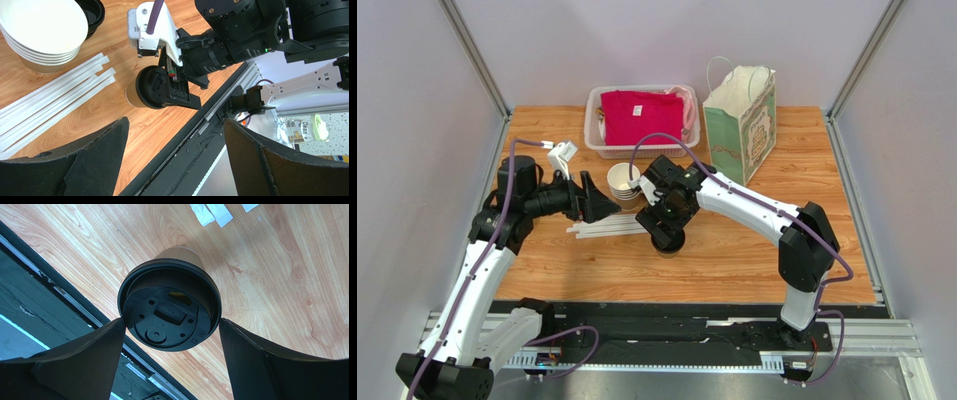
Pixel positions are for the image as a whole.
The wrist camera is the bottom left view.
<question>Compute the depth of the takeout coffee seen at (170, 312) in camera coordinates. [inches]</question>
<answer>The distance between the lens and the takeout coffee seen at (170, 312) is 5.4 inches.</answer>
